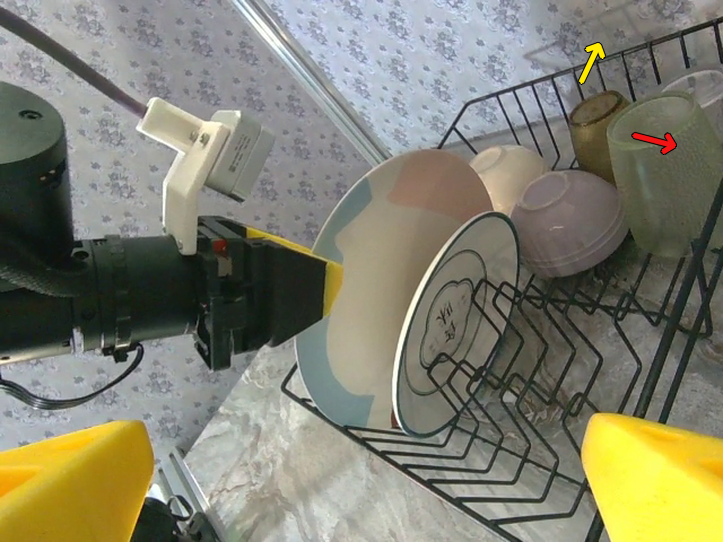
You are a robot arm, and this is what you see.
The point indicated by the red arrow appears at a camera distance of 0.302 m.
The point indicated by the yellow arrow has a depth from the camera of 0.555 m.
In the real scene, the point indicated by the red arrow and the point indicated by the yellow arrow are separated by 0.333 m, point to point.
